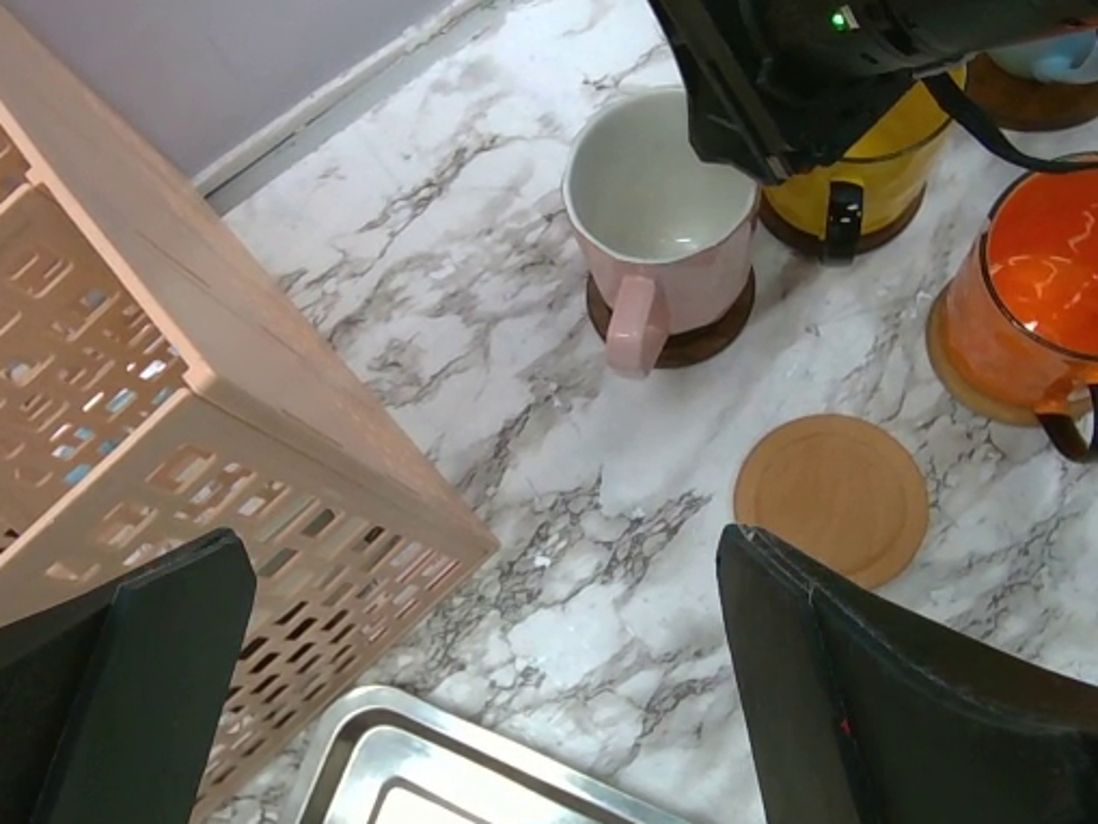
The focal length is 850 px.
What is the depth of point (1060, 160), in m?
0.336
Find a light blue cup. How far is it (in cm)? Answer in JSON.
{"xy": [1060, 61], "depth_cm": 41.0}
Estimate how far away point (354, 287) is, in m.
0.507
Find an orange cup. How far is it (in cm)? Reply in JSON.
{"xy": [1079, 287], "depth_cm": 40.0}
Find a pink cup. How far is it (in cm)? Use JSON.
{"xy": [661, 218], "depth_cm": 38.4}
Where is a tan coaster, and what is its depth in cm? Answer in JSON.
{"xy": [829, 482], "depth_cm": 41.3}
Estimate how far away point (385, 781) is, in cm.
42.6
